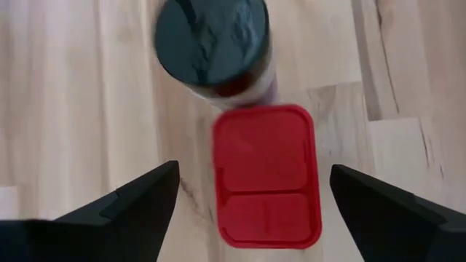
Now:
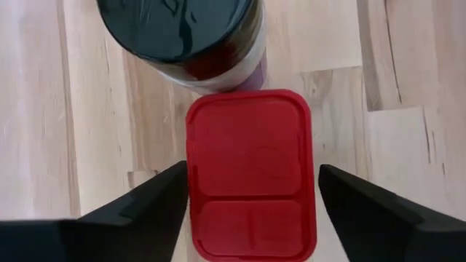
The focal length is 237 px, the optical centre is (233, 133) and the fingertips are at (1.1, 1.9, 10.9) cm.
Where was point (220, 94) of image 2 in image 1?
[239, 109]
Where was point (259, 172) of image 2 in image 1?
[273, 169]
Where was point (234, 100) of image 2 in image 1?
[250, 113]
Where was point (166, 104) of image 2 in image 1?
[188, 118]
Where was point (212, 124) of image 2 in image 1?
[234, 132]
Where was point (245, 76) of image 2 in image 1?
[259, 95]
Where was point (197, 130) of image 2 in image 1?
[221, 138]
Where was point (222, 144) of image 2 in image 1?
[242, 148]
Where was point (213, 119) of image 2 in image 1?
[235, 129]
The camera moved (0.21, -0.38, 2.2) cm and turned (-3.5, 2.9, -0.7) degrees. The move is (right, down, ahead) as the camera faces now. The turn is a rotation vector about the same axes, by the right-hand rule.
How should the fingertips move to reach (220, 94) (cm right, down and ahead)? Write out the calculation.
Same point in image 1: (239, 109)
Lens distortion: small
Corrected for the turn = (239, 109) rotated by (3.5, -2.9, 0.7) degrees = (227, 94)
Shift in x = 227 - 220 = 7 px, too small to triangulate
Depth by eye ≈ 9.0 cm
Right of the camera = (x - centre x) × depth / focal length = (220 - 233) × 9.0 / 237 = -0.5 cm
Down from the camera = (y - centre y) × depth / focal length = (94 - 133) × 9.0 / 237 = -1.5 cm
Offset = (right, down, depth) - fingertips = (-0.5, -1.5, 9.0) - (1.1, 1.9, 10.9) = (-1.6, -3.4, -1.9) cm
Between the fingers? no
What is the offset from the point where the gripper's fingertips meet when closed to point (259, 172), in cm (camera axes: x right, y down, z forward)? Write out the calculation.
Same point in image 1: (273, 169)
Lens distortion: small
Corrected for the turn = (273, 169) rotated by (3.5, -2.9, 0.7) degrees = (260, 155)
Shift in y = 155 - 172 = -17 px
Pixels from centre = 155 - 133 = 22 px
Depth = (focal length × move down - pixels from centre × move ahead) / shift = (237 × (-0.38) - 22 × 2.2) / (-17) = (-90.06 - 48.4) / (-17) = -138.46 / (-17) = 8.1 cm
Right of the camera = (x - centre x) × depth / focal length = (259 - 233) × 8.1 / 237 = 0.9 cm
Down from the camera = (y - centre y) × depth / focal length = (172 - 133) × 8.1 / 237 = 1.3 cm
Offset = (right, down, depth) - fingertips = (0.9, 1.3, 8.1) - (1.1, 1.9, 10.9) = (-0.2, -0.6, -2.8) cm
Between the fingers? maybe
